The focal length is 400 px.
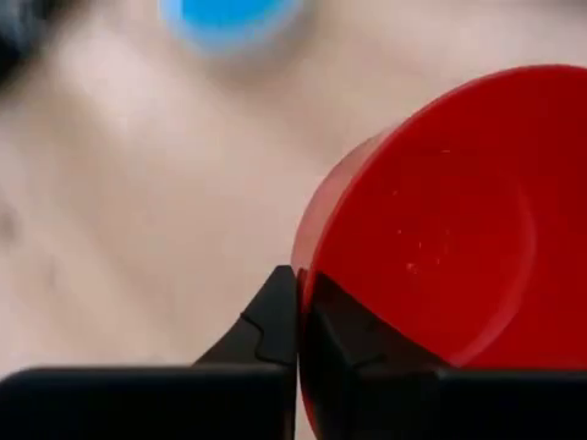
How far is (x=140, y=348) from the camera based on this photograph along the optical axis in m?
0.32

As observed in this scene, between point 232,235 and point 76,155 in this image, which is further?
point 76,155

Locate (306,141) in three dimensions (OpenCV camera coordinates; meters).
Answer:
(0.010, -0.068, 0.346)

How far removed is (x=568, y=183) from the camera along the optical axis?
0.464 ft

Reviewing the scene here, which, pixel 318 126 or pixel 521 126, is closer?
pixel 521 126

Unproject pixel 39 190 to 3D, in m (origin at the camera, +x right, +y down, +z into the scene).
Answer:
(-0.271, -0.032, 0.404)

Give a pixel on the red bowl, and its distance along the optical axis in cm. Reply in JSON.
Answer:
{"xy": [484, 220], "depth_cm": 15.0}

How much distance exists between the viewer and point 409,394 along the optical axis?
0.05 m

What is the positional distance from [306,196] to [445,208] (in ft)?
0.62

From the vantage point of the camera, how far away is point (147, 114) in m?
0.40

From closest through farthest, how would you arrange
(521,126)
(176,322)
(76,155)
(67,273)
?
(521,126)
(176,322)
(67,273)
(76,155)

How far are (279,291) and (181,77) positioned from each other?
0.37 meters

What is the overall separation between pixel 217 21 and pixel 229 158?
14.5 centimetres

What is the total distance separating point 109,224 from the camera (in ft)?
1.21

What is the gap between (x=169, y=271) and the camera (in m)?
0.34

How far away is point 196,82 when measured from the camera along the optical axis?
1.309 ft

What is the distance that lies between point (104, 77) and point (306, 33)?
0.762ft

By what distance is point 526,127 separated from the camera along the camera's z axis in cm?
13.1
